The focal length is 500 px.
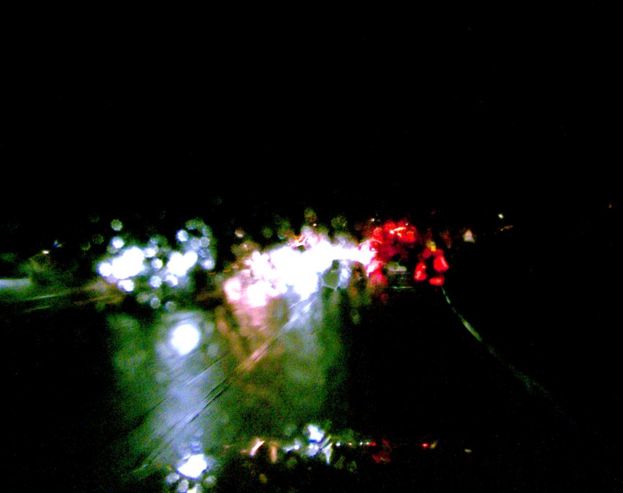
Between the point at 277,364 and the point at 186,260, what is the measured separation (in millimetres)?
8813

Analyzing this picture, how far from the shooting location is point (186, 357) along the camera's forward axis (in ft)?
23.8

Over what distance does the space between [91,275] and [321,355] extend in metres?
10.1

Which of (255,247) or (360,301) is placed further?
(255,247)

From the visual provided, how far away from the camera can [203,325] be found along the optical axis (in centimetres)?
1028

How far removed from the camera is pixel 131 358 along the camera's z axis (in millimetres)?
7067

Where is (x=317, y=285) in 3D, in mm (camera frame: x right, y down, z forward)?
(265, 1608, 20895)

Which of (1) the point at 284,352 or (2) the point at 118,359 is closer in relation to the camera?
(2) the point at 118,359

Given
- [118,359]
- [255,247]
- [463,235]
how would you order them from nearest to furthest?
[118,359], [255,247], [463,235]

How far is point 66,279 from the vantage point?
551 inches

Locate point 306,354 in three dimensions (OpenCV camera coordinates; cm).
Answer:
(-7, 153, 718)

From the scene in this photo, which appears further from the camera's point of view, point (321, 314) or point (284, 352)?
point (321, 314)

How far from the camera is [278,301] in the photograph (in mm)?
14491

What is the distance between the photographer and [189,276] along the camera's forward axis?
584 inches

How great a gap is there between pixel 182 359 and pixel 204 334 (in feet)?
6.73

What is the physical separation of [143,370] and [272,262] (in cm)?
1896

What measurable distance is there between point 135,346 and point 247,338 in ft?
5.64

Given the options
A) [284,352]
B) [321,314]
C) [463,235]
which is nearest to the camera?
[284,352]

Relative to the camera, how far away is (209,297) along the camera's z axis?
1563 cm

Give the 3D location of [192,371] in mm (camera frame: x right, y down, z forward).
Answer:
(-1484, 1552, 6491)

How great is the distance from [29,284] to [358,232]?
814cm

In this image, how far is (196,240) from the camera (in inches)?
658

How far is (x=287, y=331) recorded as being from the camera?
898 centimetres
